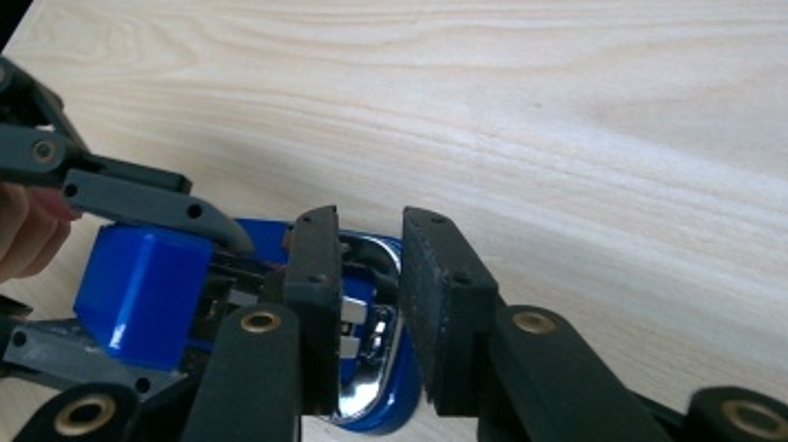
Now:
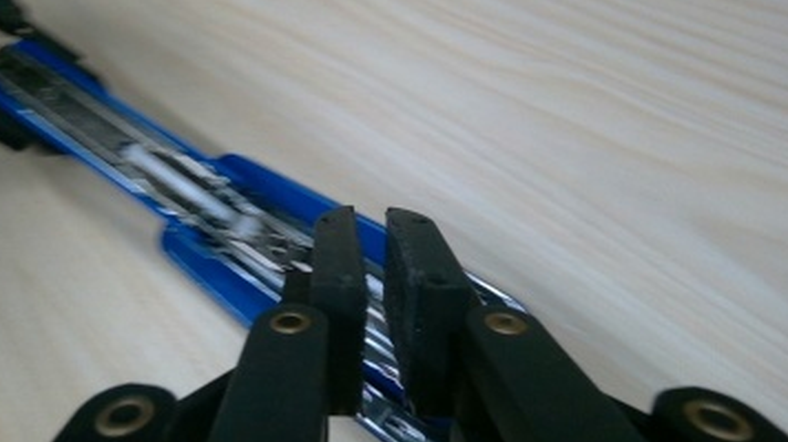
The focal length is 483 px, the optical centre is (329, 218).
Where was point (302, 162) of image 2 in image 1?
[238, 190]
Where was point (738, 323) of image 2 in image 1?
[656, 198]
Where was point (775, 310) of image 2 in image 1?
[692, 171]
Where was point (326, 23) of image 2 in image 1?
[242, 66]
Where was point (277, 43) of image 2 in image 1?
[208, 98]
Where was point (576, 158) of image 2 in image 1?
[465, 96]
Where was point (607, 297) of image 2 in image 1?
[519, 217]
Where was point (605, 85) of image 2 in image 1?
[478, 19]
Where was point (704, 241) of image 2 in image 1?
[604, 128]
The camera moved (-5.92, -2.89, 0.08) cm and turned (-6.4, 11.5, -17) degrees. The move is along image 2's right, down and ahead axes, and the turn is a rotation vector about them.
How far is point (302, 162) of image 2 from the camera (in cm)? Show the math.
Same point in image 1: (238, 190)
Lens distortion: small
With the camera's turn undone = (238, 190) rotated by (6.4, -11.5, 17) degrees = (153, 90)
Shift in x = 153 - 302 = -149 px
Pixels from centre = 153 - 329 = -176 px
Depth = (focal length · move right - pixels from centre · move ahead) / shift = (483 · (-5.92) - (-176) · 0.08) / (-149) = (-2859.36 - (-14.08)) / (-149) = -2845.28 / (-149) = 19.1 cm
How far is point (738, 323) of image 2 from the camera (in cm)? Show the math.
Same point in image 1: (656, 198)
Lens distortion: small
With the camera's turn undone = (656, 198) rotated by (6.4, -11.5, 17) degrees = (531, 223)
Shift in x = 531 - 738 = -207 px
Pixels from centre = 531 - 329 = 202 px
Depth = (focal length · move right - pixels from centre · move ahead) / shift = (483 · (-5.92) - 202 · 0.08) / (-207) = (-2859.36 - 16.16) / (-207) = -2875.52 / (-207) = 13.9 cm
